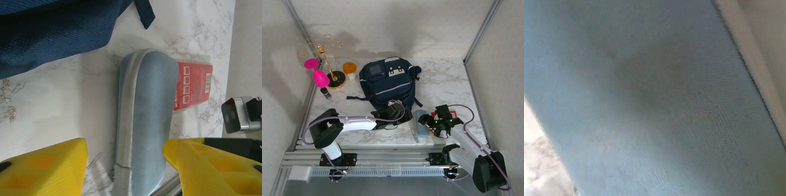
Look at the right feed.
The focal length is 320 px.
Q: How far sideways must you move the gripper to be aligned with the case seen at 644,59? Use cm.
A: left 0.5 cm
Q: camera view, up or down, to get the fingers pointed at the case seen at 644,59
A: up
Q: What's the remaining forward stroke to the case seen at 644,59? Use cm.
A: 0.6 cm
